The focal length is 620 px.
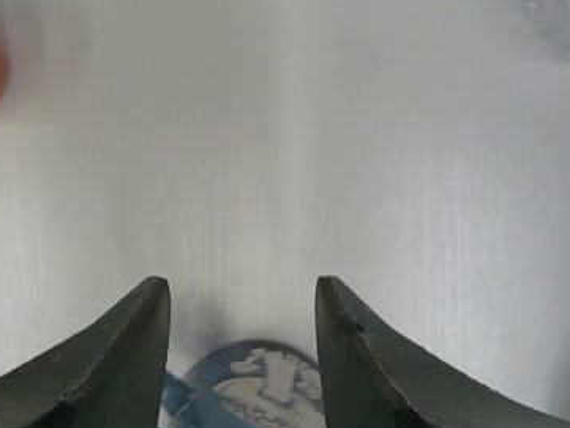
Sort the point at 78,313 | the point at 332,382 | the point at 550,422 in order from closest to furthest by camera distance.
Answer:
the point at 550,422, the point at 332,382, the point at 78,313

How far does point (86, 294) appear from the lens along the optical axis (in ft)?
1.057

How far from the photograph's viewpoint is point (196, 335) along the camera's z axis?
321 millimetres

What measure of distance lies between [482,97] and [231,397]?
0.592ft

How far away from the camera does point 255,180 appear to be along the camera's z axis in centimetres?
30.8

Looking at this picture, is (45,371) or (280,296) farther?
(280,296)

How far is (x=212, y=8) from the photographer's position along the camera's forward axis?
298 mm

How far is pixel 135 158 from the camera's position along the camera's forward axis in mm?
310

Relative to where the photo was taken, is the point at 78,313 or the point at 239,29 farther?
the point at 78,313

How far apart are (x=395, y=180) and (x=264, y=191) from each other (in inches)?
2.52

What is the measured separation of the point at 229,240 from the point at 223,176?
0.033 metres

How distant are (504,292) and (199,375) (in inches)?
6.06

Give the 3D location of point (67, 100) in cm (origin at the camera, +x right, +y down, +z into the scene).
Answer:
(-11.1, -5.8, 30.9)

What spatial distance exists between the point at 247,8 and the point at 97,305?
17.0 cm

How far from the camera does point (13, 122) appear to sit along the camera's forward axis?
1.024 feet

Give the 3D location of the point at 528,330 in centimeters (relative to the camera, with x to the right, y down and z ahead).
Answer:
(11.9, 5.7, 30.8)

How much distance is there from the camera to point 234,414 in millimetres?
262

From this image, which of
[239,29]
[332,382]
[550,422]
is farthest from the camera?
[239,29]

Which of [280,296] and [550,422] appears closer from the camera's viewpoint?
[550,422]

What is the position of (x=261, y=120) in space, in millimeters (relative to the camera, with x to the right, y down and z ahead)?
(-12, -46, 303)

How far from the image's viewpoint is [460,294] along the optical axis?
12.14 inches

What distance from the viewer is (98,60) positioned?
0.305 m

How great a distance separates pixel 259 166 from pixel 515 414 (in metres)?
0.241
